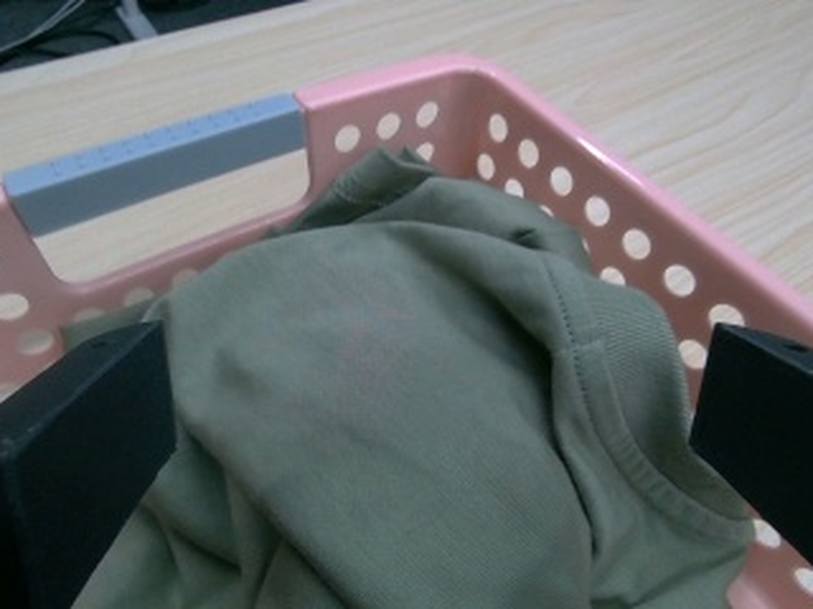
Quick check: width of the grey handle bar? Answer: 16 mm
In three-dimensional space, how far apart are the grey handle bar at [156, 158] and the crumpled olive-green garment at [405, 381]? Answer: 87 mm
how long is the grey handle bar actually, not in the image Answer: 77 mm
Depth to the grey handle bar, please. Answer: 144 mm
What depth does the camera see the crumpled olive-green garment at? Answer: 134 mm
